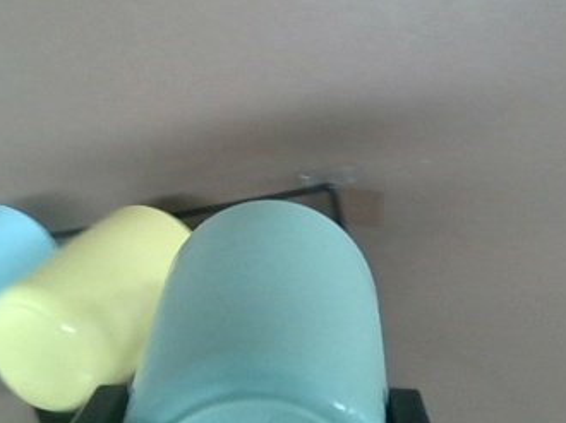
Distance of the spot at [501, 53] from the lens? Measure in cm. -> approx. 37.7 cm
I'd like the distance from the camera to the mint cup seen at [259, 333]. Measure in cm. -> approx. 14.0 cm
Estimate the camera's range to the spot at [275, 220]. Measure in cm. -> approx. 19.2 cm
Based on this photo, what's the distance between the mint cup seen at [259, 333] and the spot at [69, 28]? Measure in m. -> approx. 0.316 m
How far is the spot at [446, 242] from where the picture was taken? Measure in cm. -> approx. 41.1 cm
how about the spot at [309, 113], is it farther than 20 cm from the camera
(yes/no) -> yes
